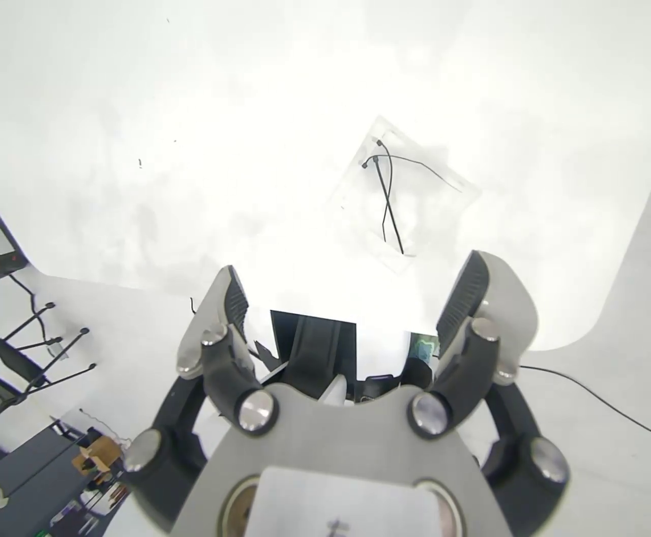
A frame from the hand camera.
Prompt: Which is the closer of the two, the point at 190,458 or the point at 229,203?
Response: the point at 190,458

Prompt: how far between the point at 520,245 and the point at 478,366
A rough figure will do.
Response: 188 mm

Prompt: For the point at 478,366 and the point at 331,172, whose distance to the camera is larger?
Response: the point at 331,172

